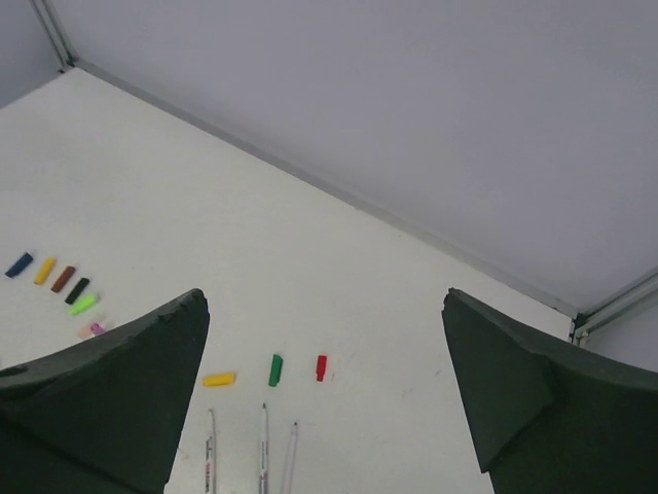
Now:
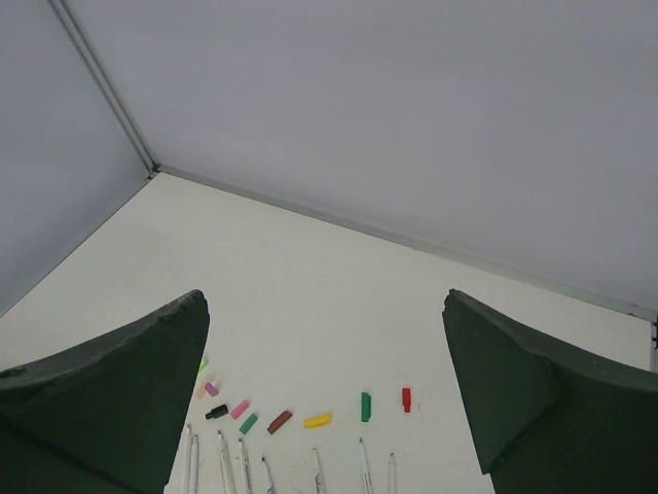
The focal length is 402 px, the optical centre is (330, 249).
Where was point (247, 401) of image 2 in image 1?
hidden
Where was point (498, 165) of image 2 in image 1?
[463, 129]
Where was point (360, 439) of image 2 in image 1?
[263, 405]
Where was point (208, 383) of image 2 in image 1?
[95, 323]
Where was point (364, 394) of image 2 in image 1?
[276, 357]
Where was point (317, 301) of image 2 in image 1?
[240, 247]
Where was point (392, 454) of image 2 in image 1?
[296, 423]
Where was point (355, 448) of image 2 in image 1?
[256, 413]
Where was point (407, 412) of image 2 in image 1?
[320, 380]
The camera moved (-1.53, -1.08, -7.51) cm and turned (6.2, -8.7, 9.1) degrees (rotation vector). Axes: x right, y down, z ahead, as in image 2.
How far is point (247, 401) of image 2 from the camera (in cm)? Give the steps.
Same point in image 1: hidden, so can't triangulate
Depth ≈ 63.2 cm
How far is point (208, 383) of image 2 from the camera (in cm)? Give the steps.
Same point in image 1: (95, 323)
Lens distortion: small
Corrected for the turn = (95, 323) rotated by (-6.2, 8.7, -9.1) degrees = (182, 392)
Disparity in x = 182 - 208 = -26 px
Pixels from centre = 182 - 330 = -148 px
Depth = (focal length * move right - pixels from centre * move ahead) / disparity = (402 * (-1.53) - (-148) * (-7.51)) / (-26) = (-615.06 - 1111.48) / (-26) = -1726.54 / (-26) = 66.4 cm
